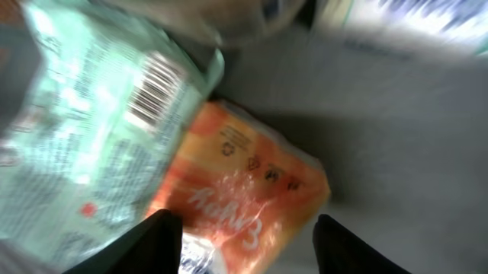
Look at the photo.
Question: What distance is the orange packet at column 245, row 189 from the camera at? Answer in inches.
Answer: 4 in

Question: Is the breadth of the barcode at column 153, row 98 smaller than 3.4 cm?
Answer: Yep

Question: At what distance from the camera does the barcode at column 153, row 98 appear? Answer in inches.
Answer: 4 in

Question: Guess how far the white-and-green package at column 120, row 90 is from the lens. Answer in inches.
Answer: 4 in

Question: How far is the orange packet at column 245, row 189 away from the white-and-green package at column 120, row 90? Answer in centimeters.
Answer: 6 cm

